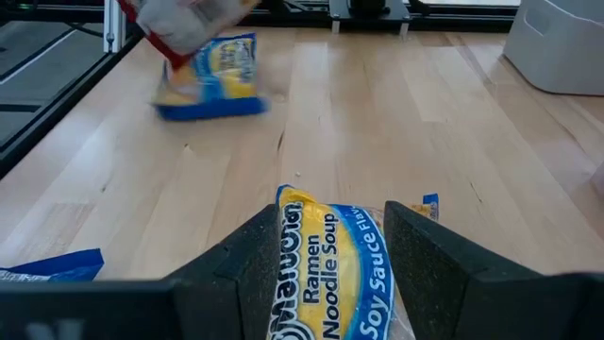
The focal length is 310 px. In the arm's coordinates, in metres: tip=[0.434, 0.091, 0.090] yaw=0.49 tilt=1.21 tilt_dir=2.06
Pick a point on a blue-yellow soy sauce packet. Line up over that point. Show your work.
Blue-yellow soy sauce packet: pixel (325, 255)
Going straight down, the gripper lands at: (322, 303)
Error right in the image: about 0.002 m
Error up in the image: about 0.025 m
Image right, in the arm's axes = (cos(yaw), sin(yaw)) = (cos(0.49), sin(0.49)) = (0.882, 0.471)
Image up, in the arm's axes = (-sin(yaw), cos(yaw)) = (-0.471, 0.882)
Move = error right * image right + error up * image up = 0.002 * (0.882, 0.471) + 0.025 * (-0.471, 0.882) = (-0.010, 0.023) m
New position = tip + move = (0.434, 0.091) + (-0.010, 0.023) = (0.424, 0.114) m
Distance to move = sqrt((-0.010)^2 + 0.023^2) = 0.025 m
Lined up already (within 0.02 m)? 0.025 >= 0.02, so no
